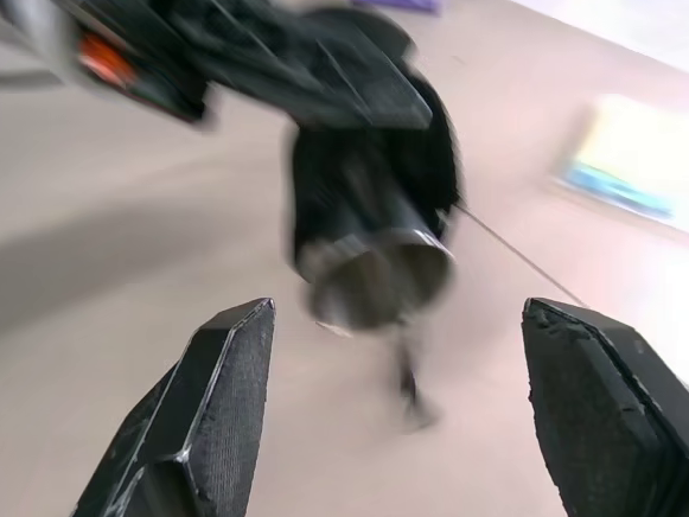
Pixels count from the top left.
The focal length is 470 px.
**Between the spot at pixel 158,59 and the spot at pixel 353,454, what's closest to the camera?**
spot at pixel 158,59

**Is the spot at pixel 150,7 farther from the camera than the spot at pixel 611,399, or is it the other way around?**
spot at pixel 150,7

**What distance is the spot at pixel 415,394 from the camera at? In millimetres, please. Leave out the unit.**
204

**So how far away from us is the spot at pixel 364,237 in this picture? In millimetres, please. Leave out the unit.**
150

